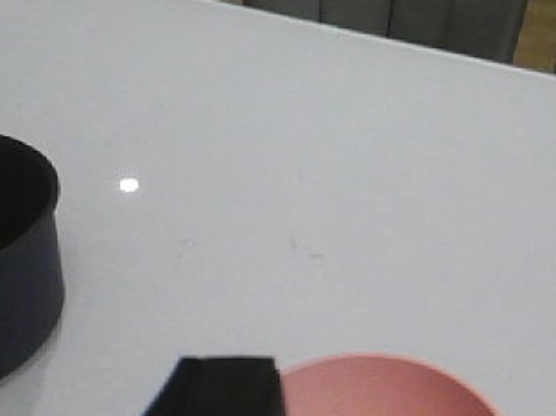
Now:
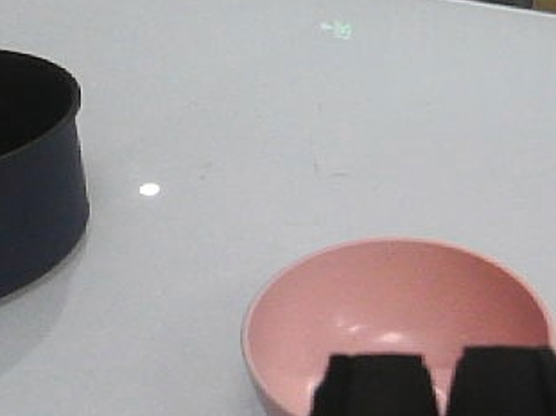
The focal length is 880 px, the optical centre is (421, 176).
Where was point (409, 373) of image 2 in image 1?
on the gripper
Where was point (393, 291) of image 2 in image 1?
[364, 407]
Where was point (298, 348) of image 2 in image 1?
out of view
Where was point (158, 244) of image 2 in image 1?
[133, 332]
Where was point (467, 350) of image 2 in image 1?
on the gripper
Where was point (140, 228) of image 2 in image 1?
[116, 313]
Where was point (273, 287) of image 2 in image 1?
hidden
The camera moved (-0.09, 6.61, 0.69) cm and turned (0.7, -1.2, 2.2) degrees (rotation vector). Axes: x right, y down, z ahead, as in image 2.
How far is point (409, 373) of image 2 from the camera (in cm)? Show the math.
Match in image 1: it moves with the camera, so can't triangulate
Depth by eye ~ 10.5 cm
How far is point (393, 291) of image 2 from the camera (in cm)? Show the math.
Match in image 1: (364, 407)
Lens distortion: small
Corrected for the turn = (364, 407) rotated by (-0.7, 1.2, -2.2) degrees = (391, 420)
Parallax in y = 420 - 291 = 129 px
Pixels from centre = 420 - 176 = 244 px
Depth = (focal length * move down - pixels from centre * move ahead) / parallax = (880 * 6.61 - 244 * 0.69) / 129 = (5816.8 - 168.36) / 129 = 5648.44 / 129 = 43.8 cm
